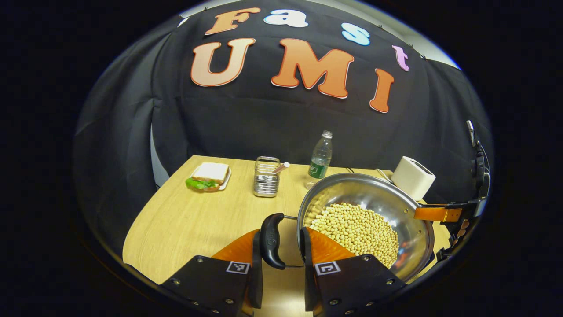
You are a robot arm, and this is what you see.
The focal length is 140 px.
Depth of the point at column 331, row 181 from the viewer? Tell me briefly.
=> About 0.229 m.
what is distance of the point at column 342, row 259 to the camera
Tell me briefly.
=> About 0.067 m.
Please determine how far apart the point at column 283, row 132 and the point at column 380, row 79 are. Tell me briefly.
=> Straight line: 0.637 m.
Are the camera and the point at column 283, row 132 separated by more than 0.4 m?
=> yes
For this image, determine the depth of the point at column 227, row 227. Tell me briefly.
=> About 0.294 m.
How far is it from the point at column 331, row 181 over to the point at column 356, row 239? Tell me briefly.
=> Close to 0.124 m.
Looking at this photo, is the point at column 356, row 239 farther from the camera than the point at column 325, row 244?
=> yes
